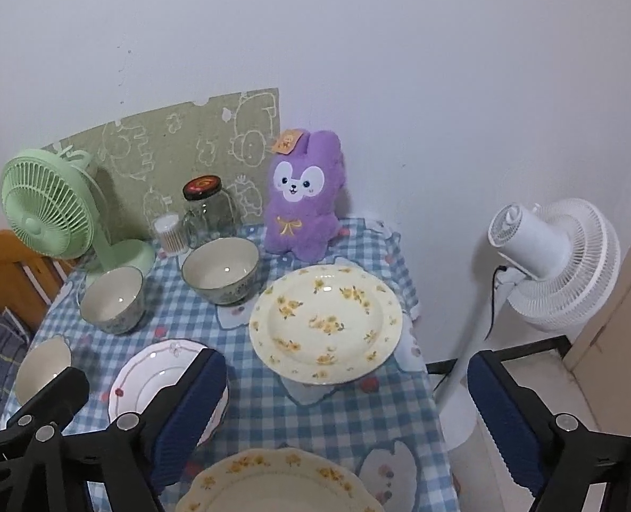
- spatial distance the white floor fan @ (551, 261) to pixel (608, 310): 684 millimeters
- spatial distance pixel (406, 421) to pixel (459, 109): 535 millimeters
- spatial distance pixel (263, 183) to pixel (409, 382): 444 millimeters
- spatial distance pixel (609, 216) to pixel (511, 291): 508 millimeters
